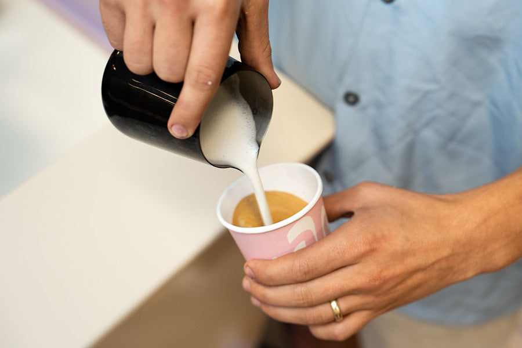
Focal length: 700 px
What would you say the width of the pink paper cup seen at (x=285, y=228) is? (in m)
0.075
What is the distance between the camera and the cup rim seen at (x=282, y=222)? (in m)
0.492
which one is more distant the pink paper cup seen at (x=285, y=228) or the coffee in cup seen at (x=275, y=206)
coffee in cup
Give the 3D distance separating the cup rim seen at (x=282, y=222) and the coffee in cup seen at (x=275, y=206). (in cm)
8.5
